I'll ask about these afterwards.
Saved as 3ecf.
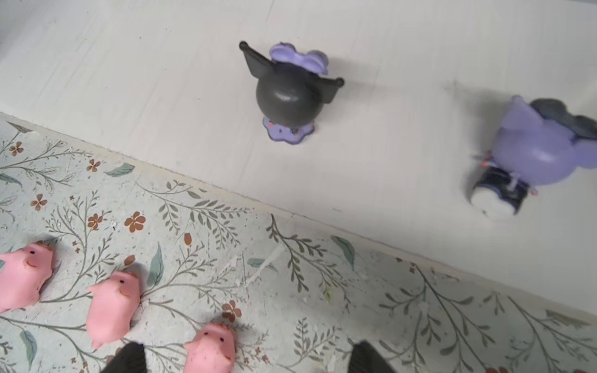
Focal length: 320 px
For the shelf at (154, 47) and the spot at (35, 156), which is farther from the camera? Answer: the spot at (35, 156)
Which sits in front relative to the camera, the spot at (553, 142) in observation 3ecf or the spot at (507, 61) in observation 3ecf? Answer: the spot at (553, 142) in observation 3ecf
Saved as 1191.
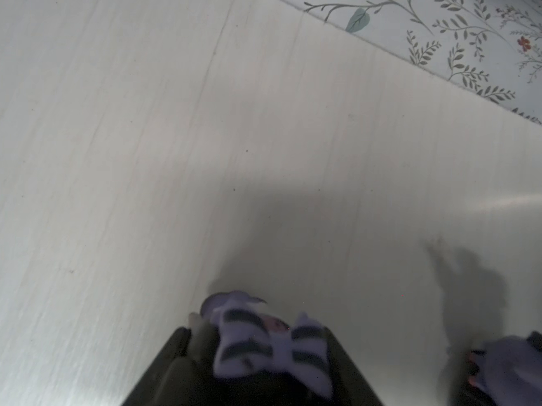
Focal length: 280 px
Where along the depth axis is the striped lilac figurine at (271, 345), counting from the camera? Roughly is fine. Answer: 7 centimeters
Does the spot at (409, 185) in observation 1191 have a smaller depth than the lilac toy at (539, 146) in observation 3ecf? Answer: yes
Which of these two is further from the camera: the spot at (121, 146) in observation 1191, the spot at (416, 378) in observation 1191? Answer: the spot at (416, 378) in observation 1191
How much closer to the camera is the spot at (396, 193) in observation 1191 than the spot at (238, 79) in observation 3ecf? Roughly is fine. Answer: 7 centimeters
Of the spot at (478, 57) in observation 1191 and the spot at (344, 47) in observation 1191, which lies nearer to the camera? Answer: the spot at (344, 47) in observation 1191
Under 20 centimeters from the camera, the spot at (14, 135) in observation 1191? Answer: yes
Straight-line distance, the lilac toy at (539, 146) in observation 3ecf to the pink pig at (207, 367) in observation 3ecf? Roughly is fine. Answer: 21 centimeters
